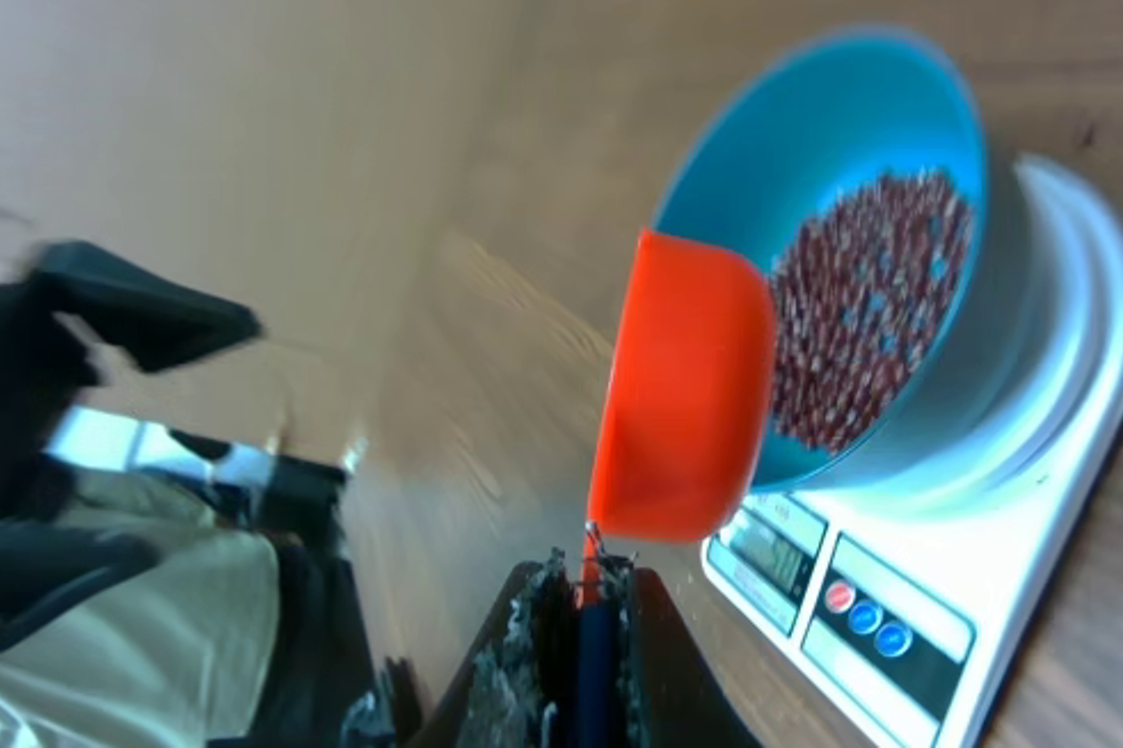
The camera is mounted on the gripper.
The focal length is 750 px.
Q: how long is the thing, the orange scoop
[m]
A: around 0.057 m
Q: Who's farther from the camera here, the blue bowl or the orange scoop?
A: the blue bowl
